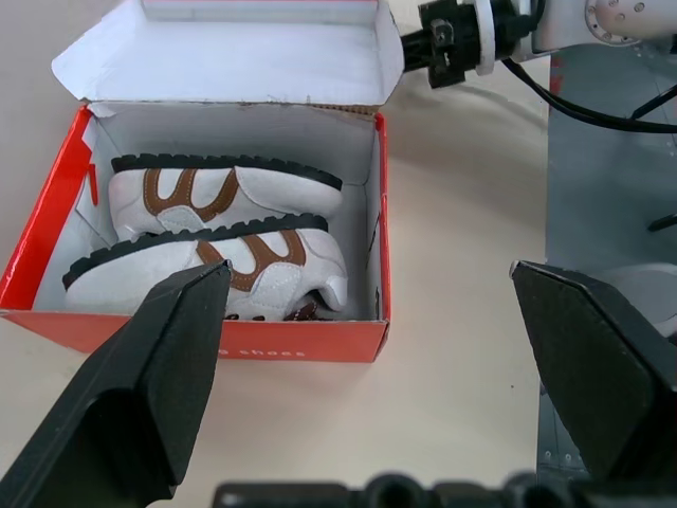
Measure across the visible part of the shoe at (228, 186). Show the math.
True span ≈ 14.3 cm
Edges: (109, 200), (332, 174)
Apparent span = √((332 − 109)² + (200 − 174)²) = 225 px
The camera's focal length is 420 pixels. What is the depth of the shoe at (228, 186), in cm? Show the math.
Depth = focal length × true span ÷ apparent span = 420 × 14.3 ÷ 225 = 26.7 cm
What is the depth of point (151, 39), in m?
0.294
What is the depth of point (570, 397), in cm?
7.8
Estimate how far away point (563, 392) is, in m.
0.080
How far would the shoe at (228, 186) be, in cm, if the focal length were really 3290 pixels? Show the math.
Depth = focal length × true span ÷ apparent span = 3290 × 14.3 ÷ 225 = 209.1 cm
